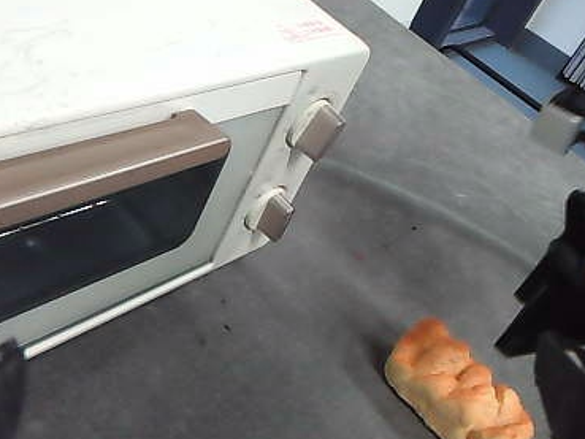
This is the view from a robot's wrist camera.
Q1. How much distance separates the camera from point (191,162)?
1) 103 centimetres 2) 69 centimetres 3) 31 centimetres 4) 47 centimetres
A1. 3

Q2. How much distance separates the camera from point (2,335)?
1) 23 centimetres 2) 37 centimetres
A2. 2

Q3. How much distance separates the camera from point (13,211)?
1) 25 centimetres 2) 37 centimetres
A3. 1

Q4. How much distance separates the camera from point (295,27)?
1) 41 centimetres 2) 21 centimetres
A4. 1

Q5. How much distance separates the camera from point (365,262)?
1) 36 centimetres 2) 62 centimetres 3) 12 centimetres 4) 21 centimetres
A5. 2

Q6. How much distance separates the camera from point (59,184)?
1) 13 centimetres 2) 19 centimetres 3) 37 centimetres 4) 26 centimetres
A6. 4

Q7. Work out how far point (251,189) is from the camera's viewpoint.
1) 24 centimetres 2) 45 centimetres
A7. 2

